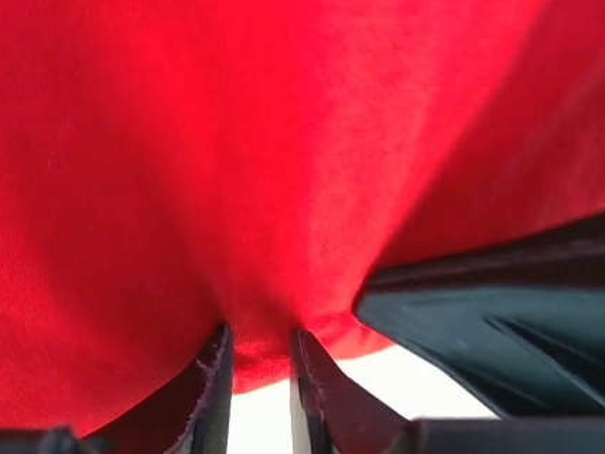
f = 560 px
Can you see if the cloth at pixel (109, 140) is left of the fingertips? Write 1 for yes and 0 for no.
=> 1
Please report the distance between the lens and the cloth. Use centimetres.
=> approx. 11.5 centimetres
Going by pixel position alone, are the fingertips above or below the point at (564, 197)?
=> below
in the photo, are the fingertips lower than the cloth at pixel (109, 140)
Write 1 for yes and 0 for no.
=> 1
